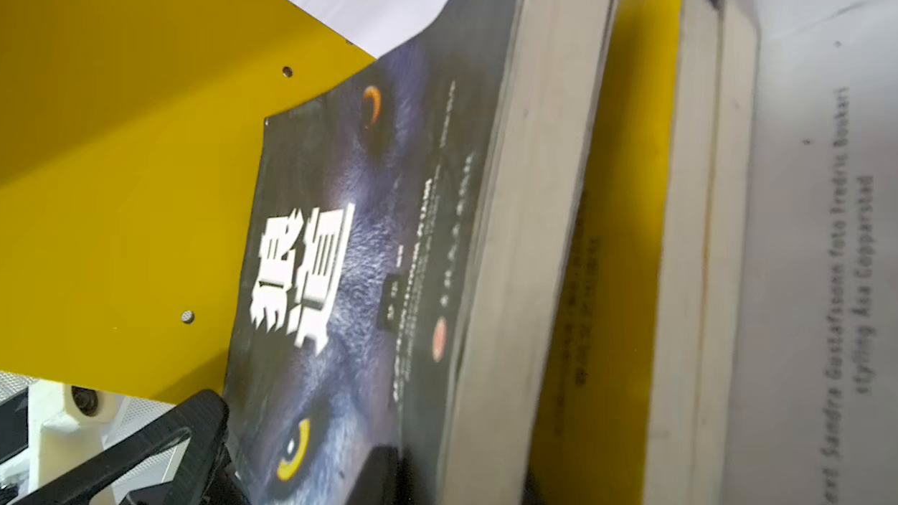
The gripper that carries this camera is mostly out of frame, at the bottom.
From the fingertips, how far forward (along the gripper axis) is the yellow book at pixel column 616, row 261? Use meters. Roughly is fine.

0.02

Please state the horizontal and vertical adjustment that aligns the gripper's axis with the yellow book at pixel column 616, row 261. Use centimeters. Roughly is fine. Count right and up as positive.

[3, 3]

